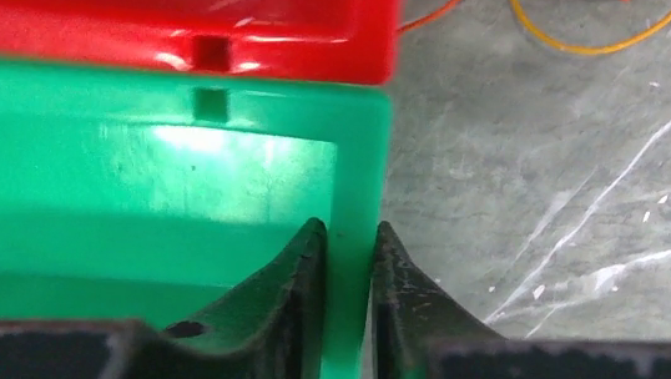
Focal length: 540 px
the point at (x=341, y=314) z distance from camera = 5.1 inches
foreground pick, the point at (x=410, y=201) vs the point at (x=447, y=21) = The point at (x=447, y=21)
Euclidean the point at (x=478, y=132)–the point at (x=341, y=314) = 3.7 inches
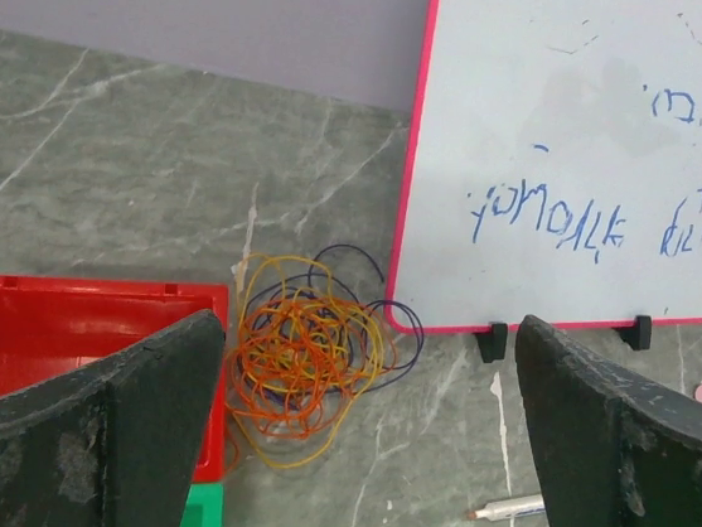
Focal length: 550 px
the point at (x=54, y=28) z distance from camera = 19.6 inches
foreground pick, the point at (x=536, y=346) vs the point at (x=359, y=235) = The point at (x=536, y=346)
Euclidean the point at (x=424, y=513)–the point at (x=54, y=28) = 20.3 inches
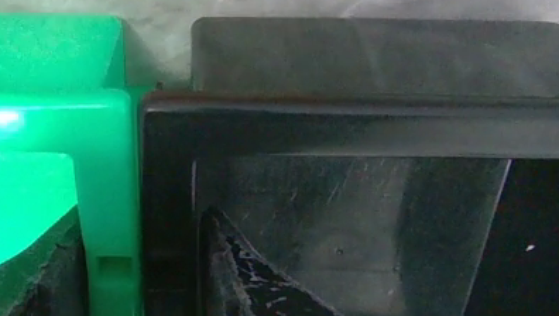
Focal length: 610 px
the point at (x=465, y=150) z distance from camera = 4.2 inches
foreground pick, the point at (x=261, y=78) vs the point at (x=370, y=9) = The point at (x=261, y=78)
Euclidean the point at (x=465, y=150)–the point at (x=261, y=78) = 1.6 inches
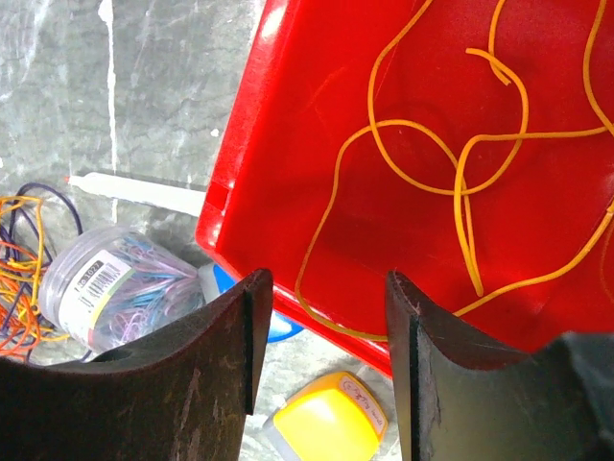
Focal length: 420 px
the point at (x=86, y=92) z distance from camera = 9.7 inches
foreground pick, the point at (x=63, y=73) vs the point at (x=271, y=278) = The point at (x=271, y=278)
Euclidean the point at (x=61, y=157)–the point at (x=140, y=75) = 3.2 inches
